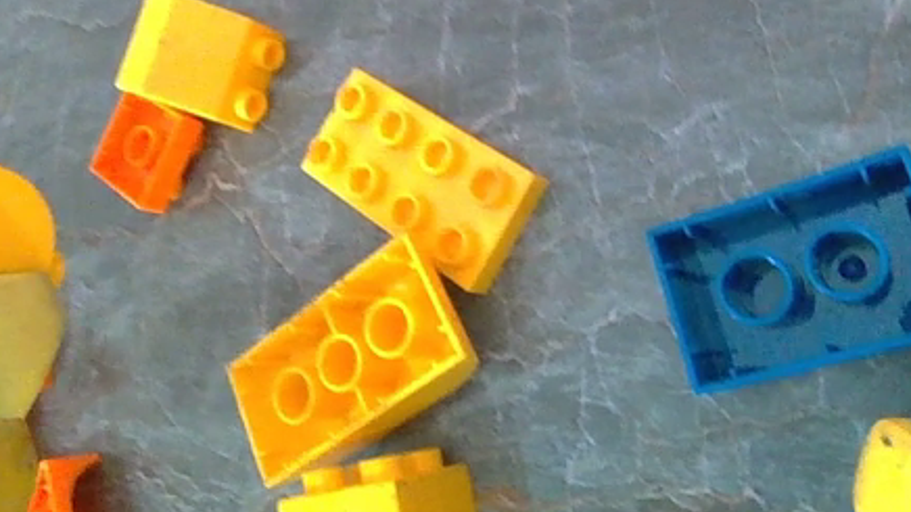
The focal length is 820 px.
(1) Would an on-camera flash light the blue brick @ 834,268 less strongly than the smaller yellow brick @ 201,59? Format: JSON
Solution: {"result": "no"}
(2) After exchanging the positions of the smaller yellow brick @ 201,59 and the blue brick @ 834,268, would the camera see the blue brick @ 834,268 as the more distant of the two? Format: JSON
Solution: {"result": "yes"}
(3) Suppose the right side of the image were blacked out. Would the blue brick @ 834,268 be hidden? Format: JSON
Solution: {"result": "yes"}
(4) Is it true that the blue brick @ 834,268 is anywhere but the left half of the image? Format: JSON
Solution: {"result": "yes"}
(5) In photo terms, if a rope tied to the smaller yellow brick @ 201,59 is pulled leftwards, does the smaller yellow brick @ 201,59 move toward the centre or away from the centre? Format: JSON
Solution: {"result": "away from the centre"}
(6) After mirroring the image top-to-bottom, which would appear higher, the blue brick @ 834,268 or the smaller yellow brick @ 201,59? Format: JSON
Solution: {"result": "the blue brick"}
